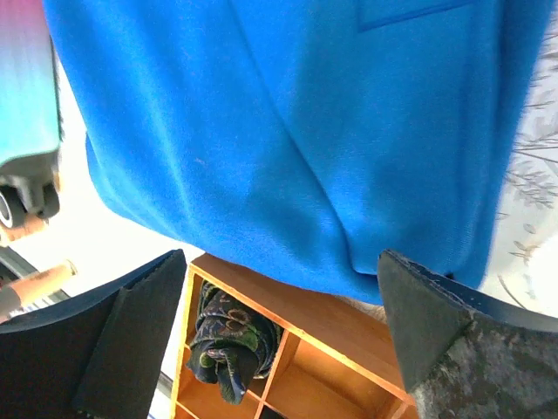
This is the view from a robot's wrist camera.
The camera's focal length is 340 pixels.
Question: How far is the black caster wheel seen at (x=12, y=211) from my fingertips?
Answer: 38.3 cm

